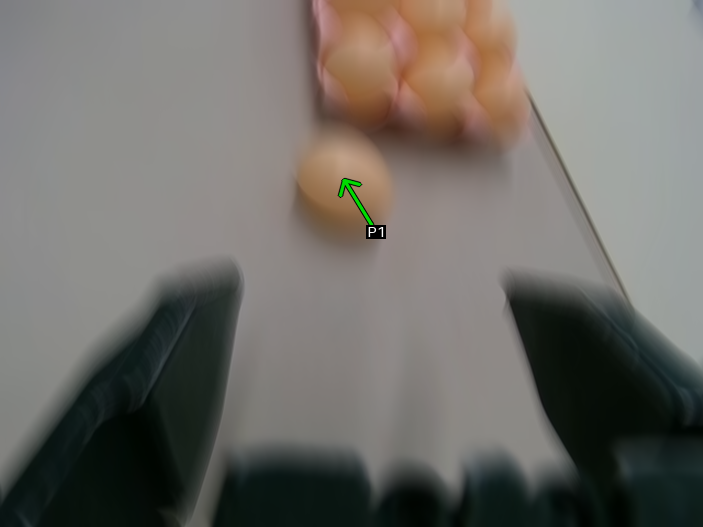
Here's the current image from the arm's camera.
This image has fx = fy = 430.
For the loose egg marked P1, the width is 47 millimeters.
